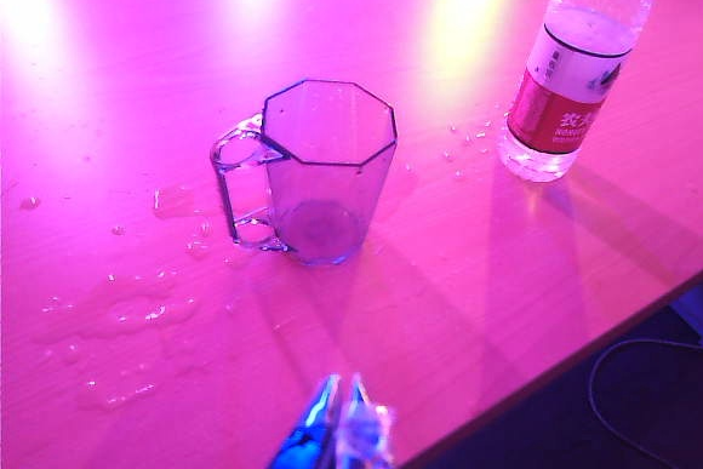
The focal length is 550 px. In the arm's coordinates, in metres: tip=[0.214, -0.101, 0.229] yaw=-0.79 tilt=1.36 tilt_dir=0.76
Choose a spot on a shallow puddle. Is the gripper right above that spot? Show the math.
Shallow puddle: at (115, 316)
Spot straight below the gripper: below the picture
Error right in the picture ~ -0.138 m
Error up in the picture ~ 0.142 m
Picture right, in the arm's axes = (cos(yaw), sin(yaw)) = (cos(-0.79), sin(-0.79)) = (0.704, -0.710)
Picture up, in the arm's axes = (-sin(yaw), cos(yaw)) = (0.710, 0.704)
Move = error right * picture right + error up * picture up = -0.138 * (0.704, -0.710) + 0.142 * (0.710, 0.704) = (0.004, 0.198) m
Target = tip + move = (0.214, -0.101) + (0.004, 0.198) = (0.218, 0.097) m
Distance to move = sqrt(0.004**2 + 0.198**2) = 0.198 m
Lined up (within 0.02 m)? 0.198 >= 0.02, so no
